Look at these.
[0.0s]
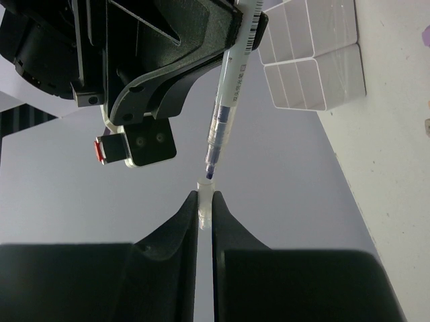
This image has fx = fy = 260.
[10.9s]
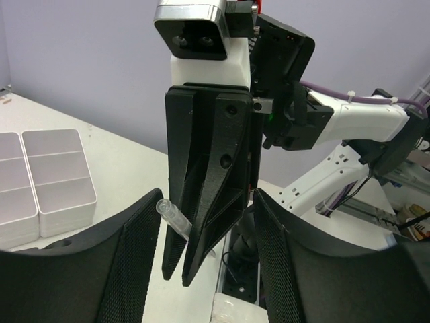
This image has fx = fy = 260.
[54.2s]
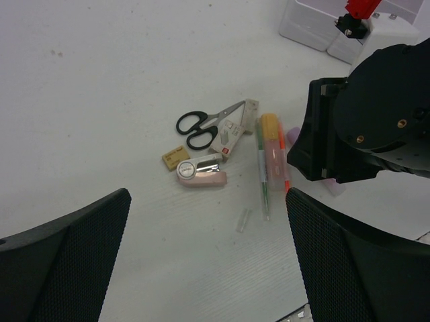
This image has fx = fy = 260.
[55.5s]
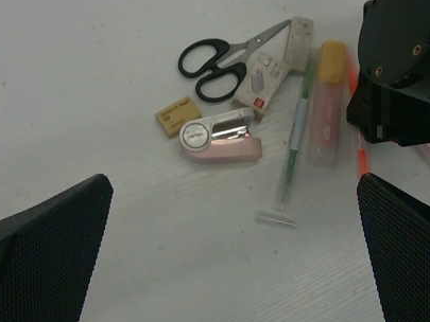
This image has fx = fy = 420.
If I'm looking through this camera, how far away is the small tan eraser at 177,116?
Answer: 34.3 centimeters
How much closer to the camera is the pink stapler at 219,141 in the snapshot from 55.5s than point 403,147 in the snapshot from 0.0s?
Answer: 5.4 centimeters
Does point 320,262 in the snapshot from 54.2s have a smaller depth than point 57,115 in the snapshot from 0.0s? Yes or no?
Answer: Yes
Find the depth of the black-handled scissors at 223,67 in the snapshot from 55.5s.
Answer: 36.4 centimeters
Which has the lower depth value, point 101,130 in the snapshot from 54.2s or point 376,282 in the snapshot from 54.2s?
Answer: Point 376,282 in the snapshot from 54.2s
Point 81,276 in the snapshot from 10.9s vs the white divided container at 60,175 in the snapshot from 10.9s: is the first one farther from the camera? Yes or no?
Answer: No
